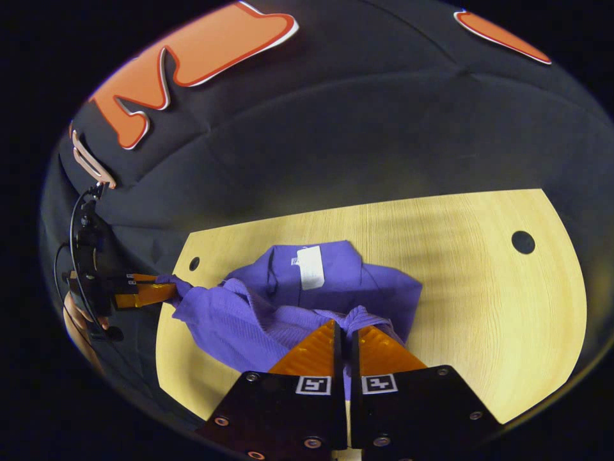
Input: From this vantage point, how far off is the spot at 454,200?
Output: The spot at 454,200 sits about 328 millimetres away.
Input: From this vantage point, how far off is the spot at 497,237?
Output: The spot at 497,237 sits about 242 millimetres away.
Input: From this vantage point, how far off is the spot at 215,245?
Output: The spot at 215,245 sits about 565 millimetres away.
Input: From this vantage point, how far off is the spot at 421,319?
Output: The spot at 421,319 sits about 233 millimetres away.
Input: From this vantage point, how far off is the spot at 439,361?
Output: The spot at 439,361 sits about 178 millimetres away.
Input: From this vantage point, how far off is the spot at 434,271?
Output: The spot at 434,271 sits about 270 millimetres away.
